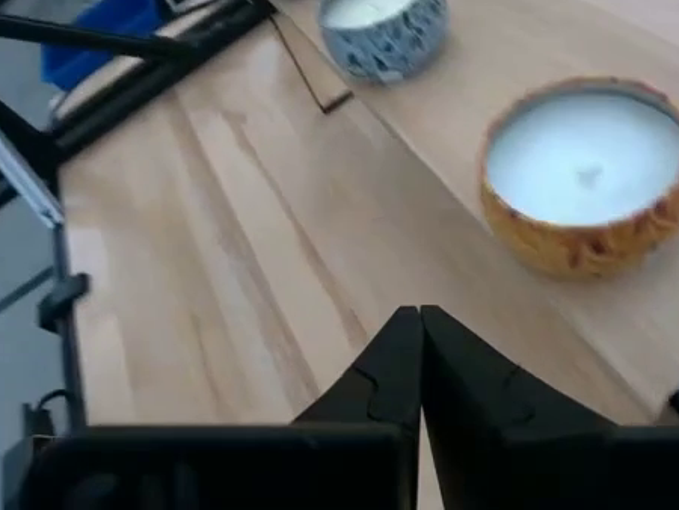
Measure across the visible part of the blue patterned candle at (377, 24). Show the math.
Actual span ≈ 6.2 cm
Opposite edges: (320, 24), (447, 24)
Span in the image = 447 − 320 = 127 px
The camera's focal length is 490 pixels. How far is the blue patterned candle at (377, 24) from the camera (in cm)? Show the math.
Depth = focal length × actual span / span in the image = 490 × 6.2 / 127 = 23.9 cm
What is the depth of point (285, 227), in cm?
42.9
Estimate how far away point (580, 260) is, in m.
0.129
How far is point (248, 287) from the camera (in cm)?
40.9
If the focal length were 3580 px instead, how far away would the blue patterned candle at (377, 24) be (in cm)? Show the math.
Depth = focal length × actual span / span in the image = 3580 × 6.2 / 127 = 174.8 cm
